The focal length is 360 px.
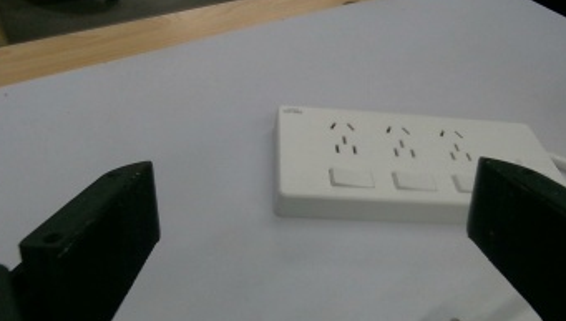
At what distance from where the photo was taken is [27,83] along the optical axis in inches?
11.78

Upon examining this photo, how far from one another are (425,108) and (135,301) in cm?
29.0

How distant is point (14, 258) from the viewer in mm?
204

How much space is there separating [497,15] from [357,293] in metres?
0.467

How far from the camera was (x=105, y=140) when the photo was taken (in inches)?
10.62

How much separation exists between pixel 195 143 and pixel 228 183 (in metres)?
0.046

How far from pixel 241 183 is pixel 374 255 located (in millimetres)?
102

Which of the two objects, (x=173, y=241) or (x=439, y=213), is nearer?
(x=173, y=241)

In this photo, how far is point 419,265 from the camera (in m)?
0.235

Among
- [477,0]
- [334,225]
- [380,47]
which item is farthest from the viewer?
[477,0]

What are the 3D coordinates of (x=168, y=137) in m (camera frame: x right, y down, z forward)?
(-0.090, -0.018, 0.280)

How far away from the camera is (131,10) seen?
1.527 metres

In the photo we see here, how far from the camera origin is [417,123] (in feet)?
0.944

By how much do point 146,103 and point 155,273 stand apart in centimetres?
15.1

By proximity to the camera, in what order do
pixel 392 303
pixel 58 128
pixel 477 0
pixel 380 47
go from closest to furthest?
pixel 392 303, pixel 58 128, pixel 380 47, pixel 477 0

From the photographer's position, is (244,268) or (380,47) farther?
(380,47)

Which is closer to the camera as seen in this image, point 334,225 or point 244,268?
point 244,268

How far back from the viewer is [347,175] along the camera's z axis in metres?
0.243

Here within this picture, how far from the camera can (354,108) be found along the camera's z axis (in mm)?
330

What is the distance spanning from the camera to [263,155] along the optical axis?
27.9cm

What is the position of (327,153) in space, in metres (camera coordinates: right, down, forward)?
(0.031, -0.005, 0.255)

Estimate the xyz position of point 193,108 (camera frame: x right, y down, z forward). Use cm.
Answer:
(-7.6, -4.4, 30.4)
